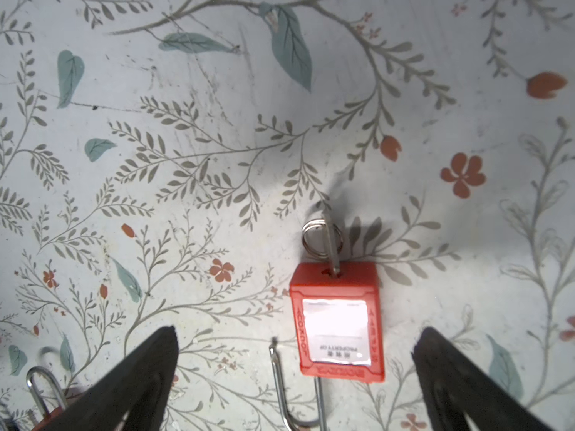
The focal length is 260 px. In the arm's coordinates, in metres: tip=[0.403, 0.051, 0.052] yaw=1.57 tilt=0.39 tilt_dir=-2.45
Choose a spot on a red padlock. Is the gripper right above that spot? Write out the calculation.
Red padlock: pixel (336, 320)
Spot straight below the gripper: (306, 308)
Error right in the picture ≈ 0.013 m
Error up in the picture ≈ -0.004 m
Picture right, in the arm's axes = (cos(yaw), sin(yaw)) = (cos(1.57), sin(1.57)) = (0.001, 1.000)
Picture up, in the arm's axes = (-sin(yaw), cos(yaw)) = (-1.000, 0.001)
Move = error right × picture right + error up × picture up = 0.013 × (0.001, 1.000) + (-0.004) × (-1.000, 0.001) = (0.004, 0.013) m
Goal = tip + move = (0.403, 0.051) + (0.004, 0.013) = (0.407, 0.064) m
Distance to move = √(0.004² + 0.013²) = 0.014 m
Lined up (within 0.02 m)? 0.014 < 0.02, so yes
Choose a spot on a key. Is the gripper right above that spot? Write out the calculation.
Key: pixel (330, 245)
Spot straight below the gripper: (306, 308)
Error right in the picture ≈ 0.009 m
Error up in the picture ≈ 0.024 m
Picture right, in the arm's axes = (cos(yaw), sin(yaw)) = (cos(1.57), sin(1.57)) = (0.001, 1.000)
Picture up, in the arm's axes = (-sin(yaw), cos(yaw)) = (-1.000, 0.001)
Move = error right × picture right + error up × picture up = 0.009 × (0.001, 1.000) + 0.024 × (-1.000, 0.001) = (-0.024, 0.009) m
Goal = tip + move = (0.403, 0.051) + (-0.024, 0.009) = (0.379, 0.060) m
Distance to move = √((-0.024)² + 0.009²) = 0.026 m
Lined up (within 0.02 m)? 0.026 ≥ 0.02, so no
